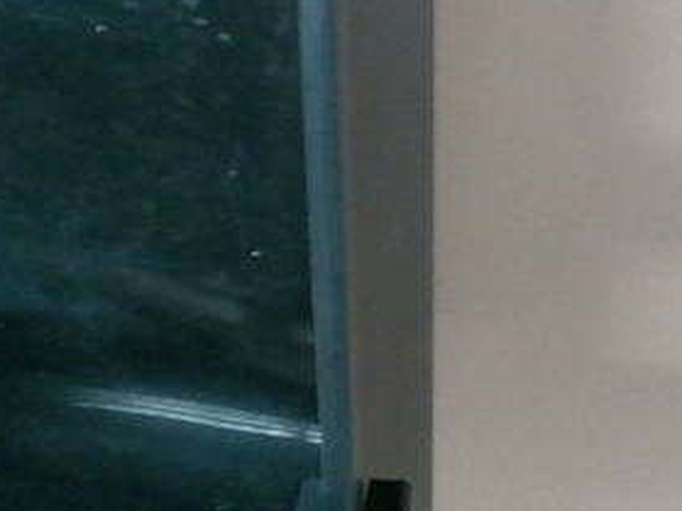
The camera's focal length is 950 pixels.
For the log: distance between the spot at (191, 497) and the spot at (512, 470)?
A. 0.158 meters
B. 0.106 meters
B
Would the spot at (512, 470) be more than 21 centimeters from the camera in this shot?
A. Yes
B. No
A
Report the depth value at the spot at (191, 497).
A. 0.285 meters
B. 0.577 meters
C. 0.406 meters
A
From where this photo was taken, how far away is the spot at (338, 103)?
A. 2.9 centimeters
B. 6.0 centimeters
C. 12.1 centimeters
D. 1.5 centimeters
C
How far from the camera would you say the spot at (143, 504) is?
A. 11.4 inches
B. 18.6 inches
A
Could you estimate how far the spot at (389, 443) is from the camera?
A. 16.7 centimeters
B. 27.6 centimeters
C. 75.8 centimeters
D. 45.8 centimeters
A
